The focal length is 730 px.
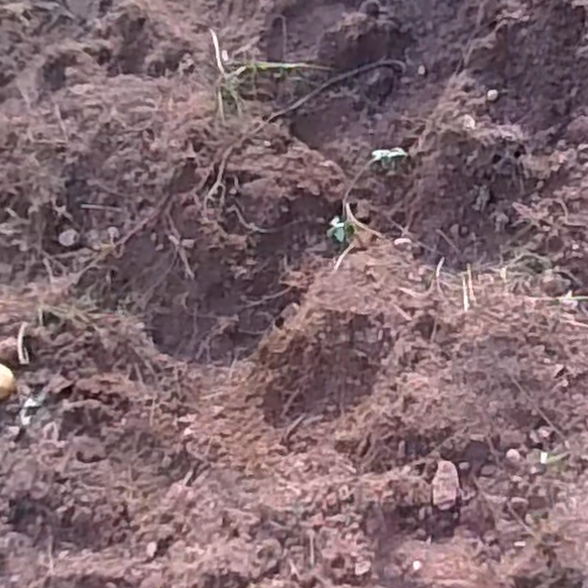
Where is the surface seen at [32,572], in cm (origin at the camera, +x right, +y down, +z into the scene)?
(-38.6, 42.3, 118.7)

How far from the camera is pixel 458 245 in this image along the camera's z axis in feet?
3.86

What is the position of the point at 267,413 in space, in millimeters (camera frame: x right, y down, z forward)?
(-36, 196, 1210)

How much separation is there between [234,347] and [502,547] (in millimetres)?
585

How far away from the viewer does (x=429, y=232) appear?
1214mm

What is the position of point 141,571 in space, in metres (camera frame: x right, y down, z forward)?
(-0.217, 0.411, 1.131)

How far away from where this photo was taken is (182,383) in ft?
4.19

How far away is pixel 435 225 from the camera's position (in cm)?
120.5

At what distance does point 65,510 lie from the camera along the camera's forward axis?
47.37 inches

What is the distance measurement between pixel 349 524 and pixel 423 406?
0.622 feet

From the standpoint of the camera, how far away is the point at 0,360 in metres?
1.35

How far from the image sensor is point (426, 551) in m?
0.91

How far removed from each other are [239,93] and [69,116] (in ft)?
1.20

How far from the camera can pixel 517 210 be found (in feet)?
3.60

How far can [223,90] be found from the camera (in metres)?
1.43

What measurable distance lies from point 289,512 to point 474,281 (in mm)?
430
